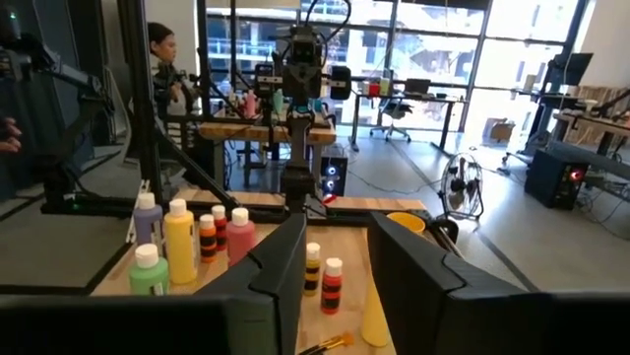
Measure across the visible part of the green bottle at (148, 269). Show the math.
Physical size ≈ 4.7 cm
Edges: (130, 269), (167, 269)
Size in pixels = 167 - 130 = 37 px
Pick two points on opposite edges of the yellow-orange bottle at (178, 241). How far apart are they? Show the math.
Physical size ≈ 4.8 cm
Edges: (167, 243), (195, 239)
Size in pixels = √((195 - 167)² + (243 - 239)²) = 28 px
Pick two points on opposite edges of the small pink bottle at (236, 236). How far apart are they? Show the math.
Physical size ≈ 4.8 cm
Edges: (226, 237), (255, 235)
Size in pixels = √((255 - 226)² + (237 - 235)²) = 29 px
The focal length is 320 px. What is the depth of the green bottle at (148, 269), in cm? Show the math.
Depth = focal length · physical size / size in pixels = 320 · 4.7 / 37 = 40.6 cm
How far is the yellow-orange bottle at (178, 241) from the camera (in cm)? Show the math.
Depth = focal length · physical size / size in pixels = 320 · 4.8 / 28 = 54.9 cm
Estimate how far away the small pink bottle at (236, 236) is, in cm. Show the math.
Depth = focal length · physical size / size in pixels = 320 · 4.8 / 29 = 53.0 cm
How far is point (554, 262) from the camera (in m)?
2.19
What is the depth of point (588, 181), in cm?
298.5
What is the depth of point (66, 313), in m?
0.03
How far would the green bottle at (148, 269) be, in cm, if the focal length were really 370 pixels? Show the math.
Depth = focal length · physical size / size in pixels = 370 · 4.7 / 37 = 47.0 cm
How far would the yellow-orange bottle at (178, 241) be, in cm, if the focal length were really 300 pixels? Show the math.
Depth = focal length · physical size / size in pixels = 300 · 4.8 / 28 = 51.4 cm
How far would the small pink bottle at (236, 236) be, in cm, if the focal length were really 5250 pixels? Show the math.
Depth = focal length · physical size / size in pixels = 5250 · 4.8 / 29 = 869.0 cm
